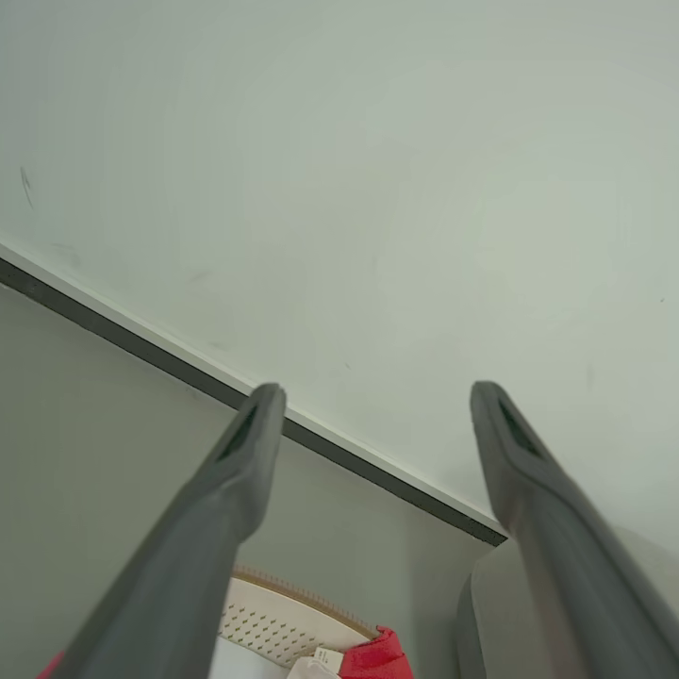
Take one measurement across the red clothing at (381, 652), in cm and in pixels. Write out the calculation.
Physical span: about 6.5 cm
Endpoints: (343, 652), (404, 652)
Span in pixels = 404 - 343 = 61 px
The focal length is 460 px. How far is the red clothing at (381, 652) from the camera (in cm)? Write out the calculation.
Depth = focal length * physical span / span in pixels = 460 * 6.5 / 61 = 49.0 cm
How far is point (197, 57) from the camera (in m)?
0.55
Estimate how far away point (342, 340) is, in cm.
75.7
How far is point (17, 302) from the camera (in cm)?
69.1
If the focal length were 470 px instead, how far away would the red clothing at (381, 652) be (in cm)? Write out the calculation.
Depth = focal length * physical span / span in pixels = 470 * 6.5 / 61 = 50.1 cm
